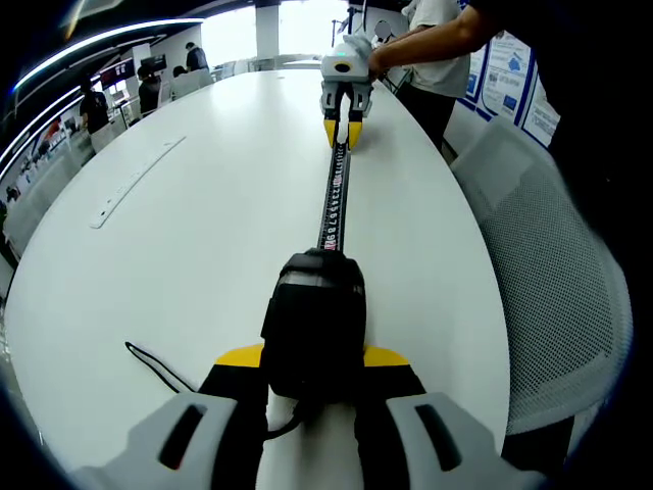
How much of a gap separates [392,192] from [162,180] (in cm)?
36.4

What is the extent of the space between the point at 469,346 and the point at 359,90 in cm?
39.3

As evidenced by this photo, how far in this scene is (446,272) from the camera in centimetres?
19.6

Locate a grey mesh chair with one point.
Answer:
(551, 277)

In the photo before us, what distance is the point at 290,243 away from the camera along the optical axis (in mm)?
208

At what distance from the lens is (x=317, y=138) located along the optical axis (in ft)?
1.181

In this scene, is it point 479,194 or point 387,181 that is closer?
point 387,181

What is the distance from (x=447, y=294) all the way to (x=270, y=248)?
0.586 ft

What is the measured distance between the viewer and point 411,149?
0.364m

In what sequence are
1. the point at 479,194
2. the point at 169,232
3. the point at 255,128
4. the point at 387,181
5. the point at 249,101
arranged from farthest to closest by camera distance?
the point at 249,101
the point at 255,128
the point at 479,194
the point at 387,181
the point at 169,232

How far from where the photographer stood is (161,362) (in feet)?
0.408

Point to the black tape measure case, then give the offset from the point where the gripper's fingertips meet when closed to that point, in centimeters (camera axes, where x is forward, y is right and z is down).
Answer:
(314, 320), offset (-3.2, -0.6, -3.0)

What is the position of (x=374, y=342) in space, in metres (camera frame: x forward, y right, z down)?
(0.154, 0.043, 0.073)

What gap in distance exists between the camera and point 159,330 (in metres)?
0.142

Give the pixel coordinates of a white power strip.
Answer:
(134, 181)

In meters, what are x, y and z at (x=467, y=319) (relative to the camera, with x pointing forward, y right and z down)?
(0.164, 0.142, 0.067)

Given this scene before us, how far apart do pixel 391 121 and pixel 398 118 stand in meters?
0.061

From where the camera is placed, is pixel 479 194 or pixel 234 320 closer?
pixel 234 320

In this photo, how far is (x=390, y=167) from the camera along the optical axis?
307 millimetres

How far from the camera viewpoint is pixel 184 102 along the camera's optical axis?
711 mm
